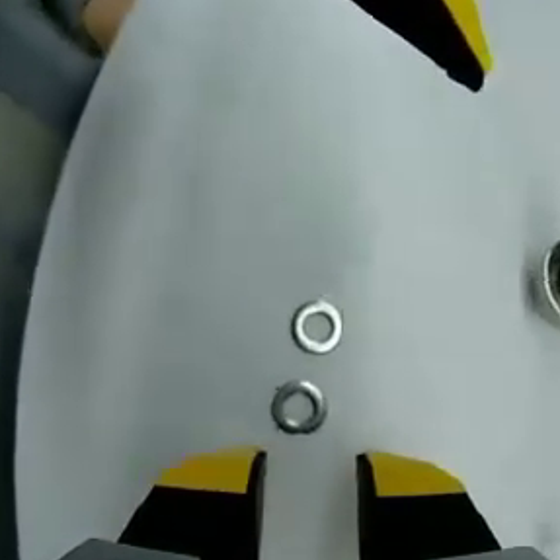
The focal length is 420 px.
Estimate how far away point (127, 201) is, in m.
0.168
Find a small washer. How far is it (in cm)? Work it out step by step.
Location: (320, 305)
Edges: (318, 301), (318, 354)
Span in the image = 354 − 301 = 53 px
Real span ≈ 1.9 cm
Distance = focal length × real span ÷ span in the image = 420 × 1.9 ÷ 53 = 15.1 cm
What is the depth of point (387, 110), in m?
0.180
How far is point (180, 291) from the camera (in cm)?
15.5
